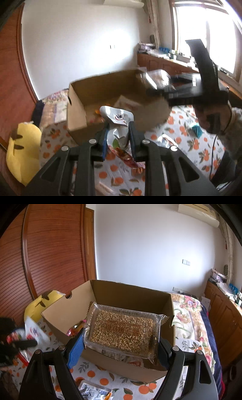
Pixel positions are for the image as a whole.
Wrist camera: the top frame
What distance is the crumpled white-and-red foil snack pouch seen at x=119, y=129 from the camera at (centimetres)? around 11.4 centimetres
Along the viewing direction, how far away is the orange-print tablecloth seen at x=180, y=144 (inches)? around 8.7 inches
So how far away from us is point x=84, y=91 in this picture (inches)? around 14.1 inches
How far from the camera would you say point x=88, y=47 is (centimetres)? around 155.5 centimetres
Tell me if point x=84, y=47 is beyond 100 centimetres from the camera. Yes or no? yes
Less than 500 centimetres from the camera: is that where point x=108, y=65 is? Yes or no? yes
